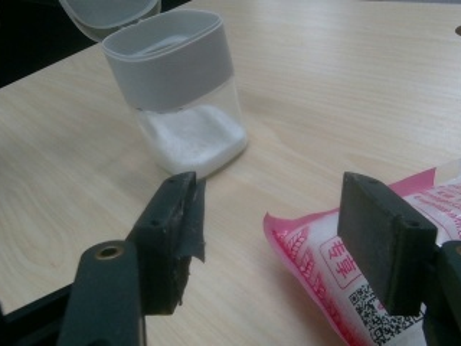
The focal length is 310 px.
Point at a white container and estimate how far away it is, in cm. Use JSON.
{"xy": [167, 54], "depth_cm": 18.2}
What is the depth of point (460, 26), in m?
0.365
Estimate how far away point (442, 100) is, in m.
0.271
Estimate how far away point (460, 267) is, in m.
0.061
